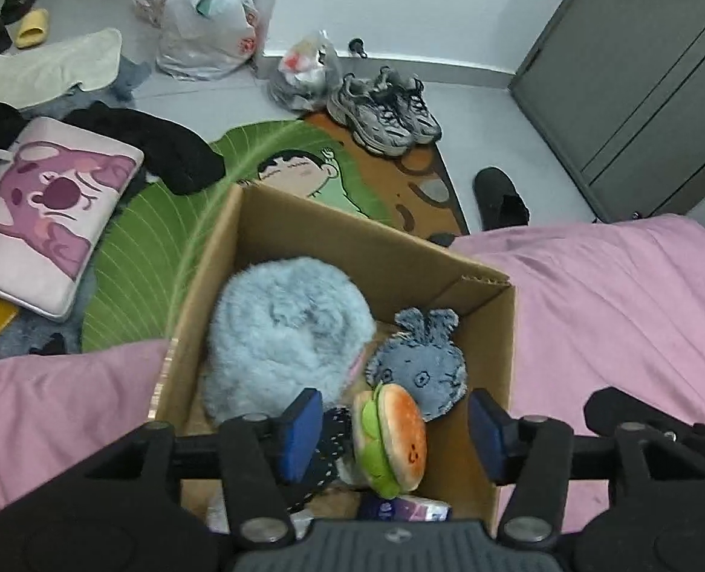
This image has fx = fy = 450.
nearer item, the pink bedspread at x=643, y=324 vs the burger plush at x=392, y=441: the burger plush
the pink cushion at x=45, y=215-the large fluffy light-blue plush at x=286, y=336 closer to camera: the large fluffy light-blue plush
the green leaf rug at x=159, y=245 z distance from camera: 76.7 cm
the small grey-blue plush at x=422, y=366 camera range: 24.7 cm
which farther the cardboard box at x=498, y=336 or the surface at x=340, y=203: the surface at x=340, y=203
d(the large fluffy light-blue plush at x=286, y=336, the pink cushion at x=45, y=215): 66.8 cm
